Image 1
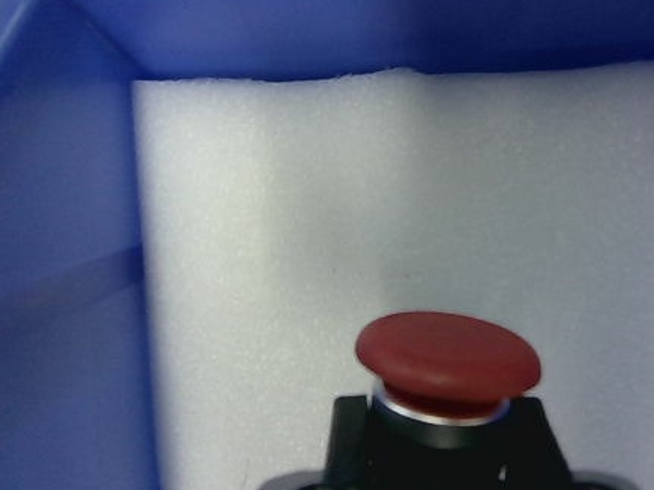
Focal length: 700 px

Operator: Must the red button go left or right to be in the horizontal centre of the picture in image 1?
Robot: left
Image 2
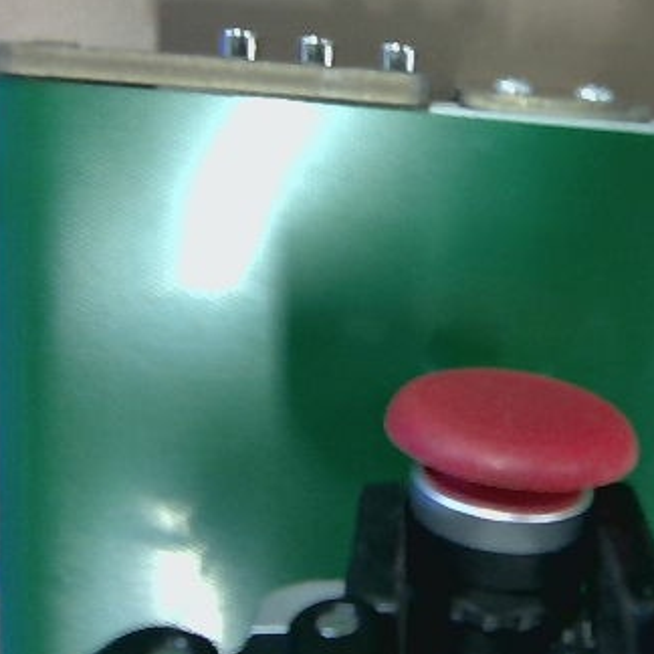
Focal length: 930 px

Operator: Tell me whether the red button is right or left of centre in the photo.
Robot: right
